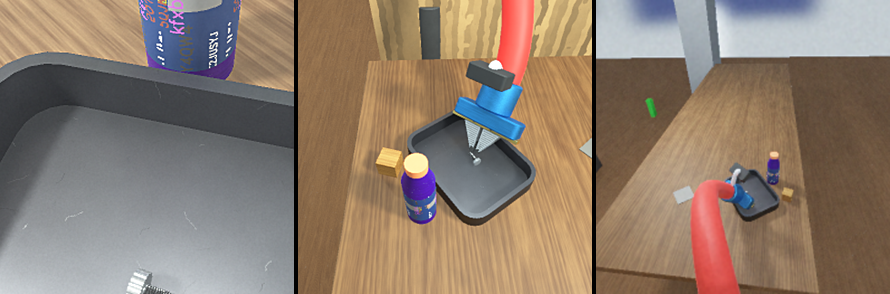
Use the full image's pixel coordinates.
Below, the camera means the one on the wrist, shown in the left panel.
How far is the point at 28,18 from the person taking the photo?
0.255 m

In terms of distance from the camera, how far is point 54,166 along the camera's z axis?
0.609 feet

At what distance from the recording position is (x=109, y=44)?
0.234m

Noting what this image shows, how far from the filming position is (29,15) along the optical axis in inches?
10.10

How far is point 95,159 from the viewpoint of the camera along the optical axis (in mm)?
185

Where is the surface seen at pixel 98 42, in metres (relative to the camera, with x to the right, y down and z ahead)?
(-0.027, -0.059, 0.235)

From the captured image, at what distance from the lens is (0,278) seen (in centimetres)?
15.6

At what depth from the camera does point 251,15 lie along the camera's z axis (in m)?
0.235

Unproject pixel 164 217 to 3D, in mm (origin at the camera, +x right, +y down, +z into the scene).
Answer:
(8, 31, 163)

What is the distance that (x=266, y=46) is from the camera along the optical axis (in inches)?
8.63

